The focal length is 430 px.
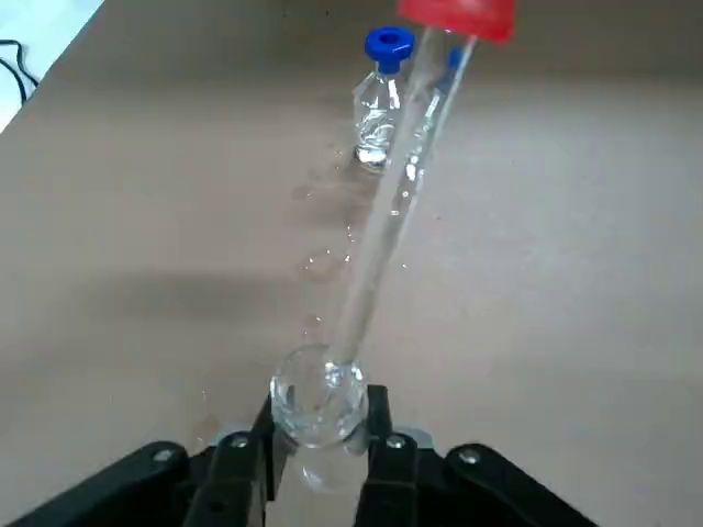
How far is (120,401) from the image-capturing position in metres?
0.277

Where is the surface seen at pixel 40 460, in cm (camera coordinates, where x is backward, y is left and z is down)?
(-25.8, 19.1, 11.7)

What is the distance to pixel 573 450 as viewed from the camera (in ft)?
0.820

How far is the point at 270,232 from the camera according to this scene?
1.156 feet

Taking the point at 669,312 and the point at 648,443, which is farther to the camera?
the point at 669,312

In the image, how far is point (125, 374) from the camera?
28.7cm

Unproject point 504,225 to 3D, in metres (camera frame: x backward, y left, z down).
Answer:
(-0.347, -0.123, -0.036)

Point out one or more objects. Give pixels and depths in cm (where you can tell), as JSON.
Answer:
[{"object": "sample vial", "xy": [319, 399], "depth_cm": 13.6}, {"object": "dropper", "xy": [397, 198]}]

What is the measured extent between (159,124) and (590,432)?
462 mm

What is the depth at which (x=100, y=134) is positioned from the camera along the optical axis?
434 mm

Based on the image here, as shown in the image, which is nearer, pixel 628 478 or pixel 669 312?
pixel 628 478

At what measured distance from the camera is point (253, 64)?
496 mm

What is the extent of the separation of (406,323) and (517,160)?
0.198 m

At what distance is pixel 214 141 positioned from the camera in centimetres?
42.1

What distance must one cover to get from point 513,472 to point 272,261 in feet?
0.870

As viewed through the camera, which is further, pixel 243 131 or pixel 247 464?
pixel 243 131

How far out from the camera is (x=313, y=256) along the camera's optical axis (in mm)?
337

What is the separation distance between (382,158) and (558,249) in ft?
0.540
